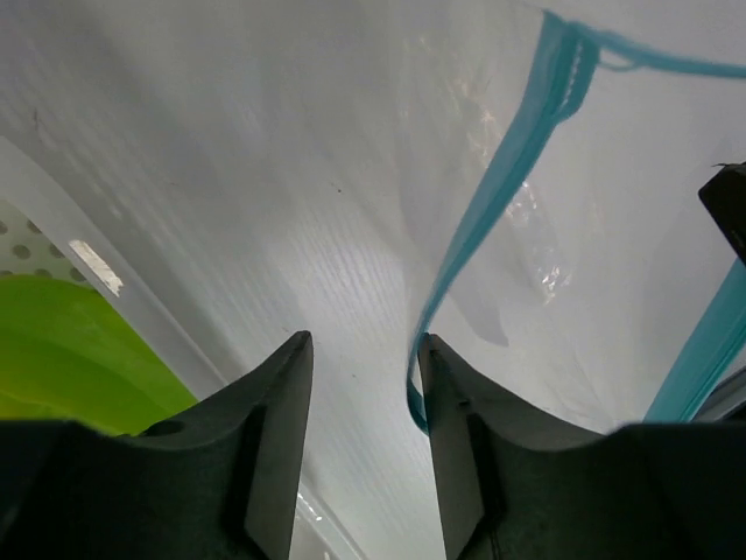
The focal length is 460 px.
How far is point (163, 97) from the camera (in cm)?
17.9
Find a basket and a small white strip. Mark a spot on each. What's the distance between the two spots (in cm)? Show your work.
Basket: pixel (18, 233), depth ≈ 17.5 cm
Small white strip: pixel (94, 266), depth ≈ 18.8 cm
Difference in the image plane ≈ 2.5 cm
Depth difference = 18.8 - 17.5 = 1.3 cm
Distance = √(difference in the image plane² + depth difference²) = √(2.5² + 1.3²) = 2.8 cm
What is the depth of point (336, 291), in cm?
23.7
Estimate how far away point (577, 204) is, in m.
0.27
